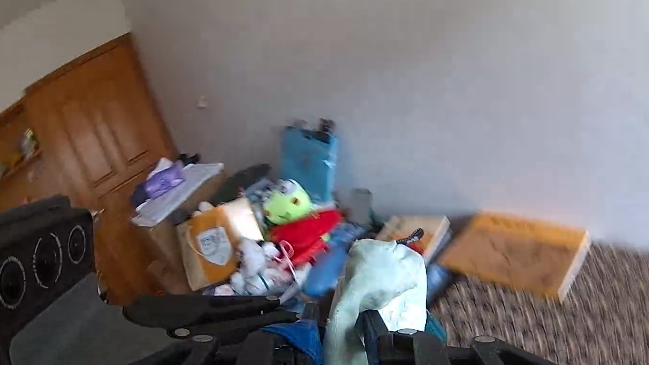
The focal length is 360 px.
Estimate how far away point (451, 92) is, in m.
0.65
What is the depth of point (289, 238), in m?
0.88
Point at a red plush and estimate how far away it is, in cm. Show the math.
Location: (304, 234)
Opposite edges: (302, 218), (316, 255)
Span in pixels = √((316 − 302)² + (255 − 218)²) = 40 px
Real span ≈ 9.9 cm
Depth = focal length × real span ÷ span in pixels = 360 × 9.9 ÷ 40 = 89.1 cm
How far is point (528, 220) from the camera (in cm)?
66.8
